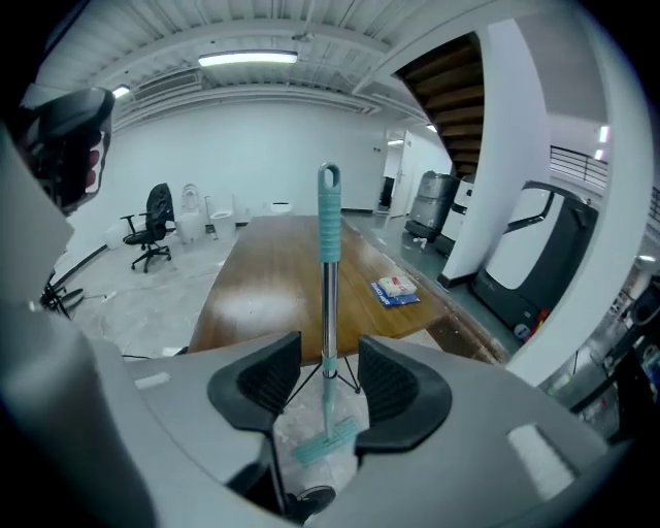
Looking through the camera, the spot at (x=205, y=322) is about 0.9 ft away.
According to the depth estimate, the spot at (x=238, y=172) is 8.0 ft from the camera.
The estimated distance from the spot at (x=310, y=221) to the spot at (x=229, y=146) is 9.0 ft.
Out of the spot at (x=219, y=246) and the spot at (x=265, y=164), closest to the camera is the spot at (x=219, y=246).
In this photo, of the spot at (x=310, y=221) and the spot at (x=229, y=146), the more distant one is the spot at (x=229, y=146).
